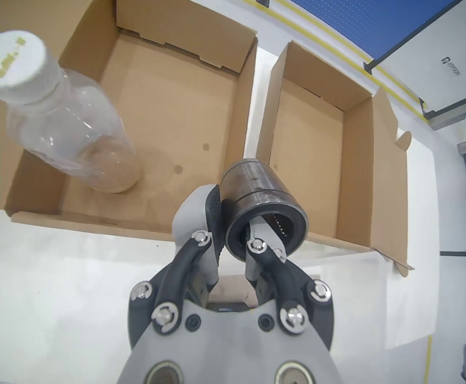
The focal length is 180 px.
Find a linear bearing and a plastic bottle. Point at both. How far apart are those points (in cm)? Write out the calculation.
Linear bearing: pixel (260, 189), depth ≈ 11.4 cm
Plastic bottle: pixel (72, 134), depth ≈ 9.8 cm
Offset across the image ≈ 11.8 cm
Depth offset = 11.4 − 9.8 = 1.6 cm
Total distance = √(offset across the image² + depth offset²) = √(11.8² + 1.6²) = 11.9 cm
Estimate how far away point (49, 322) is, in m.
0.184
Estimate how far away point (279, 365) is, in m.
0.048
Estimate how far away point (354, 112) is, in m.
0.368
